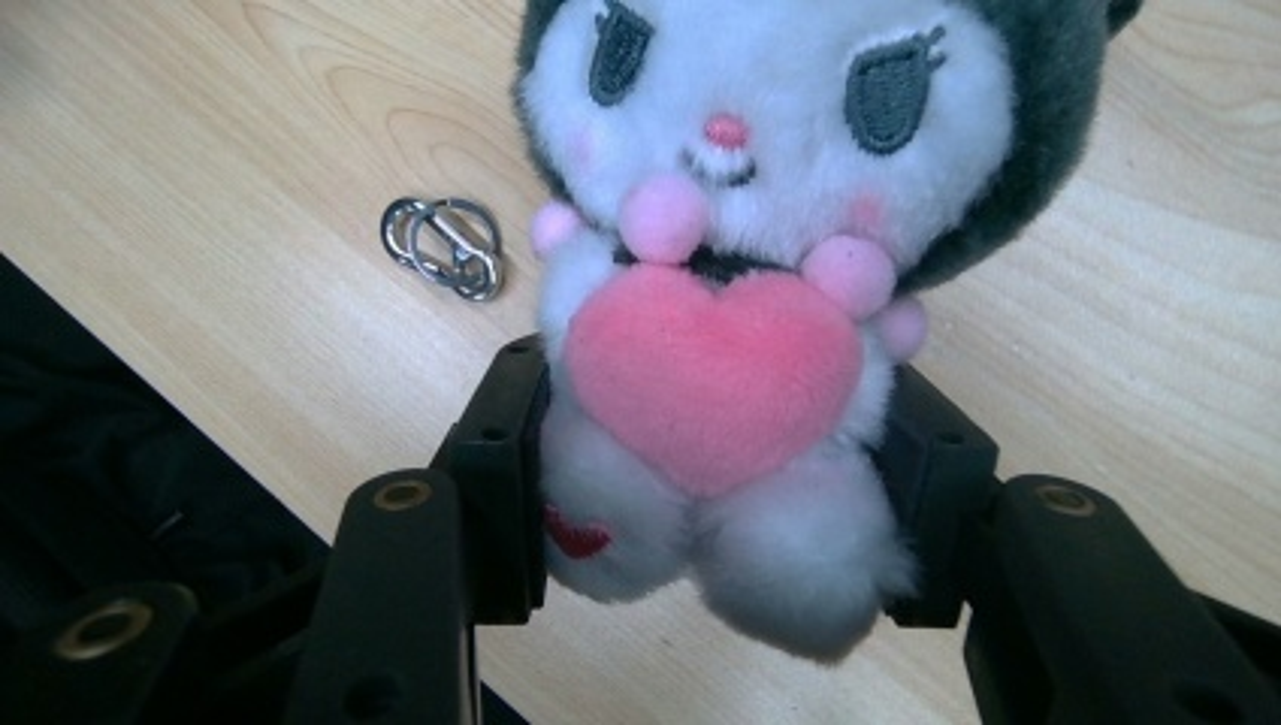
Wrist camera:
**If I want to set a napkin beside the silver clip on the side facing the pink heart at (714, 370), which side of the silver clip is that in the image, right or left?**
right

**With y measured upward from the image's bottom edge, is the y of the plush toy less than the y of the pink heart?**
no

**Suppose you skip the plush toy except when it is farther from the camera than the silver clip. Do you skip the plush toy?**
yes

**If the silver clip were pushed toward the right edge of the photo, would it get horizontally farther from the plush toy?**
no

